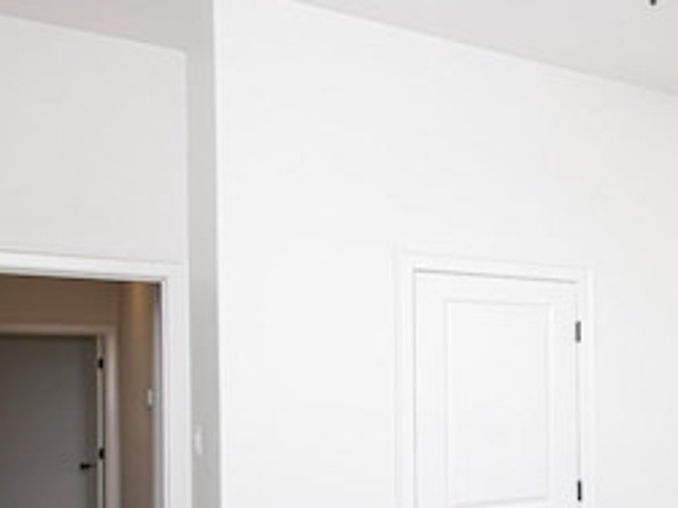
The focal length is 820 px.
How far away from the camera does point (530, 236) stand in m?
3.62

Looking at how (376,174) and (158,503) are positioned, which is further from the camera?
(158,503)

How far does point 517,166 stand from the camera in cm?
365

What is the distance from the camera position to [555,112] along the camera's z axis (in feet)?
12.3

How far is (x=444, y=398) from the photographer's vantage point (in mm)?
3389

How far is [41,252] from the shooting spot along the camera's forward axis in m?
3.58

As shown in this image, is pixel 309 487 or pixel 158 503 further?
pixel 158 503

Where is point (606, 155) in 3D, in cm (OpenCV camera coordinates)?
(126, -47, 381)

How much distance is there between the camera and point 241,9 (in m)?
3.33

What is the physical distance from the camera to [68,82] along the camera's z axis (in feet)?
12.2

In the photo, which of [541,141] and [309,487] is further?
[541,141]

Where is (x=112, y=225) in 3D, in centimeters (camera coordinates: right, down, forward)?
(-87, -9, 368)

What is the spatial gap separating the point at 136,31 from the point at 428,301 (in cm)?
156

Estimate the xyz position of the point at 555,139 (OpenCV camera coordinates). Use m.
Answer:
(0.99, -0.52, 3.73)

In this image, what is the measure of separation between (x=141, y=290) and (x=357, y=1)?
2583 millimetres

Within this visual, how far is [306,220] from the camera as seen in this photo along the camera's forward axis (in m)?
3.28

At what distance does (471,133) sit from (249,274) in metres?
1.13

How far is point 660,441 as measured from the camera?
368 centimetres

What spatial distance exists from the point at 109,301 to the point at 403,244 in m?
3.78

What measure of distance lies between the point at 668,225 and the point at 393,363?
162 cm

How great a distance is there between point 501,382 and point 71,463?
561 centimetres
